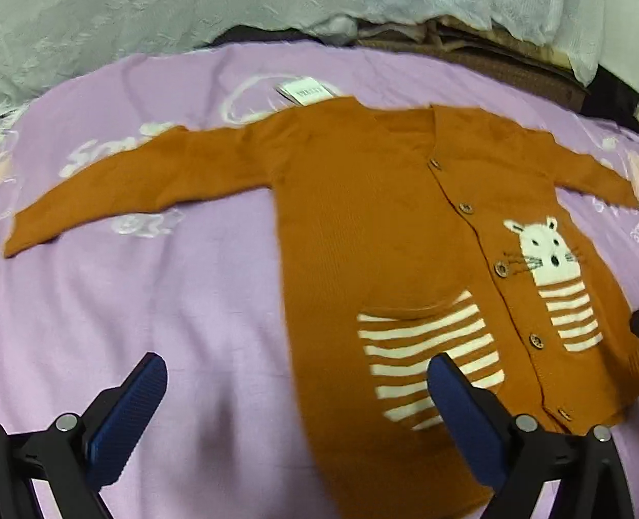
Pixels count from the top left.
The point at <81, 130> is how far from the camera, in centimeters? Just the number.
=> 32.7
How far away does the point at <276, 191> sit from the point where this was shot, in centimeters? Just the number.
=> 24.9
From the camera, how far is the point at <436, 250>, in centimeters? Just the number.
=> 22.0
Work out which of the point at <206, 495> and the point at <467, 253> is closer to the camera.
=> point at <206, 495>
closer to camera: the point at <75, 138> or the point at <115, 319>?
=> point at <115, 319>
